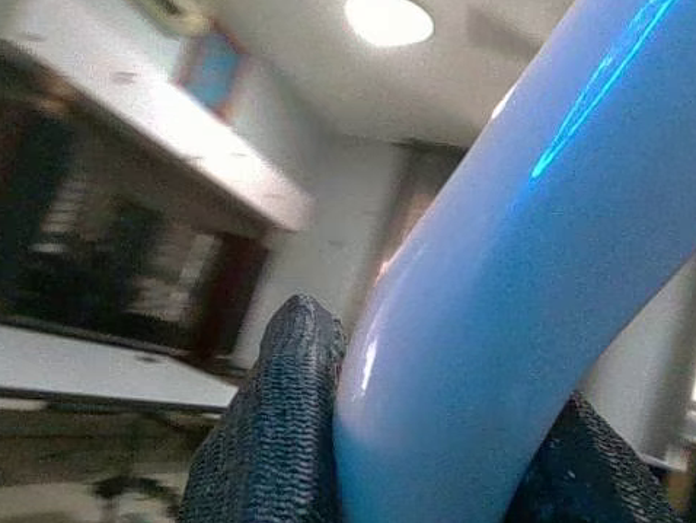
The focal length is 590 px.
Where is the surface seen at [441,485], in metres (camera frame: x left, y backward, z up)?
(-0.010, -0.061, -0.023)

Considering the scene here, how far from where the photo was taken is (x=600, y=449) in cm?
6.3

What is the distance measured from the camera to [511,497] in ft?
0.207

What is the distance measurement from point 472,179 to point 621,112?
0.64 inches

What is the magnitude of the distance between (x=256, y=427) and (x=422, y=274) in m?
0.025

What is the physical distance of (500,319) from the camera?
0.060 metres

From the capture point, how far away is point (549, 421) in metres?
0.062

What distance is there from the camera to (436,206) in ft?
0.231

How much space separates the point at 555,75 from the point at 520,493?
0.150ft

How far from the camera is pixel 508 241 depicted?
0.061 meters

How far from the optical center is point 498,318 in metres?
0.060

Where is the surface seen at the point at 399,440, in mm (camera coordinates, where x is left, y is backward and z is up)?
(-5, -61, -19)

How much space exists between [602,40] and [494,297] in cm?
3.0

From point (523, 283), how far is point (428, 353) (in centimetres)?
1.2

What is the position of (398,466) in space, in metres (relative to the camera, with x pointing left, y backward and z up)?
(-0.005, -0.061, -0.022)

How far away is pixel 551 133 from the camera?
62 millimetres

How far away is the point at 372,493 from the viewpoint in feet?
0.203

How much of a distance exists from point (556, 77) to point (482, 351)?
3.1cm
